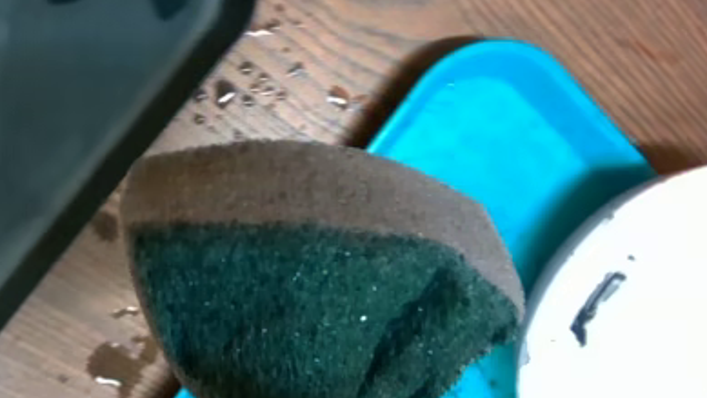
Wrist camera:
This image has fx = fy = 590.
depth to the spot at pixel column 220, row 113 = 0.239 m
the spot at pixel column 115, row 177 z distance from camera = 0.219 m
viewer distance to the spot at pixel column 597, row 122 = 0.287 m
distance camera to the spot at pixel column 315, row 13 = 0.246 m
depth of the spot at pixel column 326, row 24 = 0.249 m
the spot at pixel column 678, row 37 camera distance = 0.316 m
